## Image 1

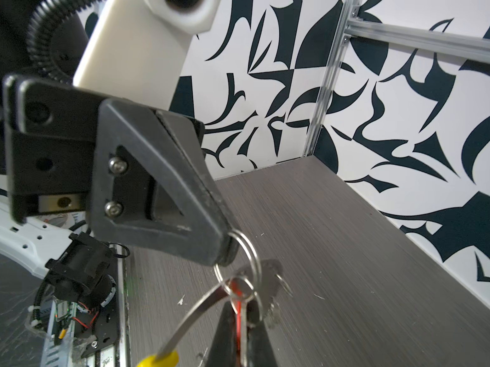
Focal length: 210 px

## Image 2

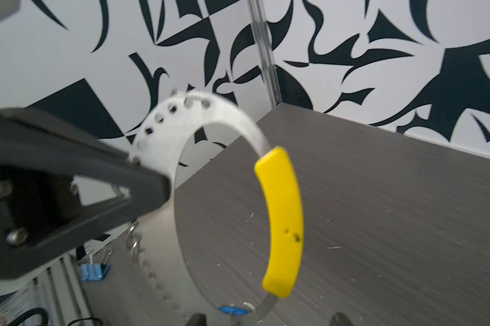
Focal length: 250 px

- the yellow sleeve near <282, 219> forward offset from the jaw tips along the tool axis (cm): 4.6
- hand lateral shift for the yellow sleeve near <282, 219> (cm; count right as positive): +0.8
